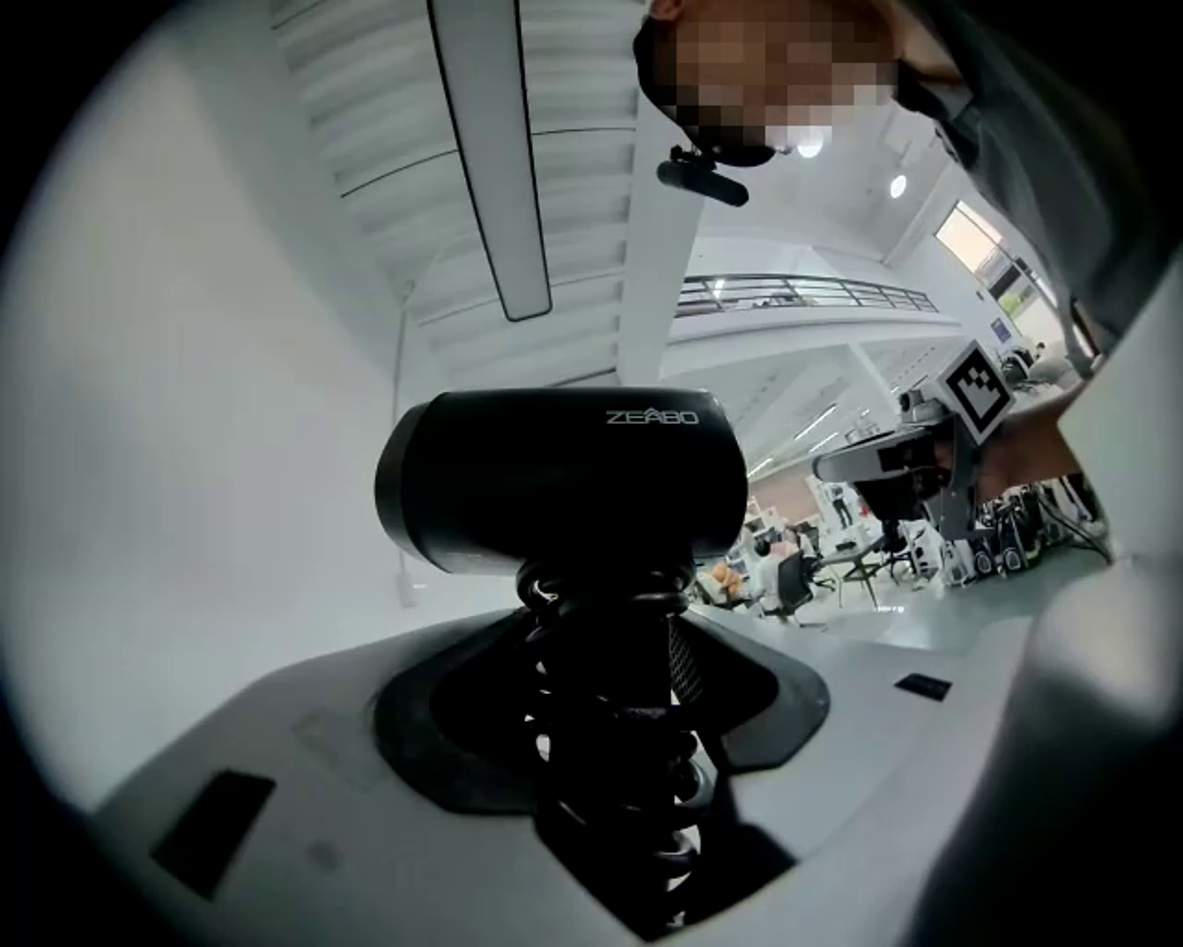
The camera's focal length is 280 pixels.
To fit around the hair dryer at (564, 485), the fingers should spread 6.7 centimeters.
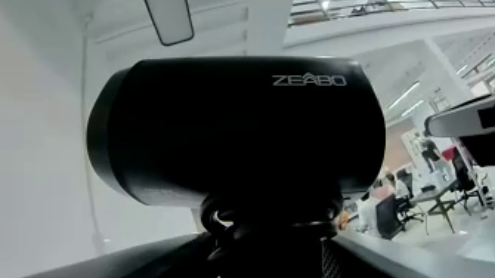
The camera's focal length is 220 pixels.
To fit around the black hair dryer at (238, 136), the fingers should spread 7.2 centimeters.
